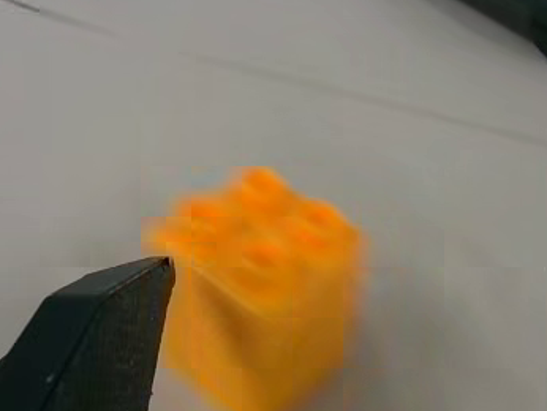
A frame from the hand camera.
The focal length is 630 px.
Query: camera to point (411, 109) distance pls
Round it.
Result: 10 inches
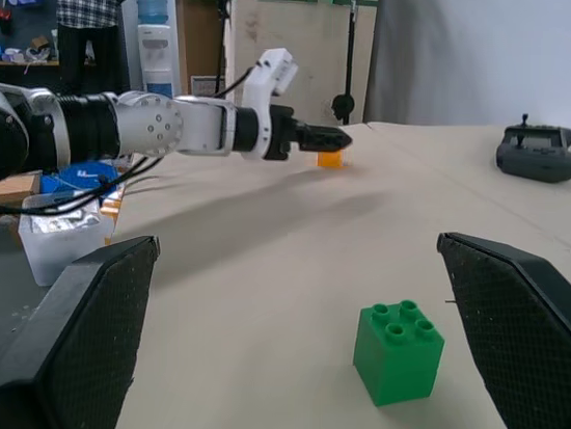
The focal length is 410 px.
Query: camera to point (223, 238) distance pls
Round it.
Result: 14 inches
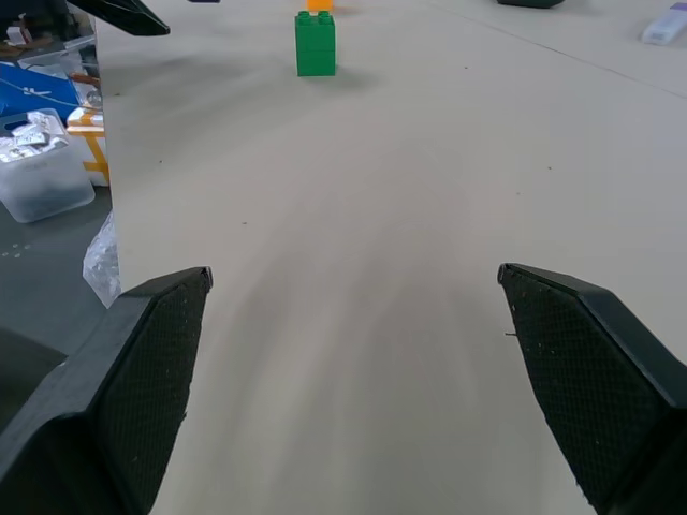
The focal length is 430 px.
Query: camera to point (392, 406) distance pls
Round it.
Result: 5 inches
